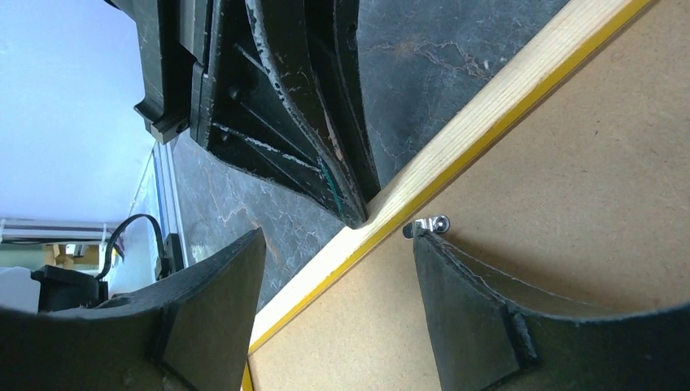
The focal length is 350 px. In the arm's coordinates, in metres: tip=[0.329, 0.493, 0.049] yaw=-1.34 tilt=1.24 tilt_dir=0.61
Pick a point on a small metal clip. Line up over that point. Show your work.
Small metal clip: at (437, 224)
Where the gripper would land: (386, 239)
Error right in the image ≈ 0.030 m
Error up in the image ≈ 0.005 m
Image right, in the arm's axes = (cos(yaw), sin(yaw)) = (cos(-1.34), sin(-1.34)) = (0.229, -0.973)
Image up, in the arm's axes = (-sin(yaw), cos(yaw)) = (0.973, 0.229)
Move = error right * image right + error up * image up = 0.030 * (0.229, -0.973) + 0.005 * (0.973, 0.229) = (0.012, -0.028) m
New position = tip + move = (0.329, 0.493) + (0.012, -0.028) = (0.341, 0.465) m
Distance to move = sqrt(0.012^2 + (-0.028)^2) = 0.030 m
Lined up before the move (within 0.02 m)? 0.030 >= 0.02, so no
